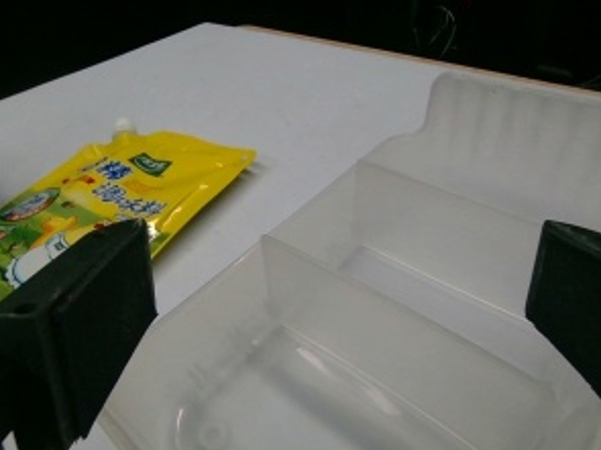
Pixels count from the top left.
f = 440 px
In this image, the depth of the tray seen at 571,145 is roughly 217 mm.
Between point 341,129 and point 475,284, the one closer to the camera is point 475,284.
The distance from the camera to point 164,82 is 511 mm.
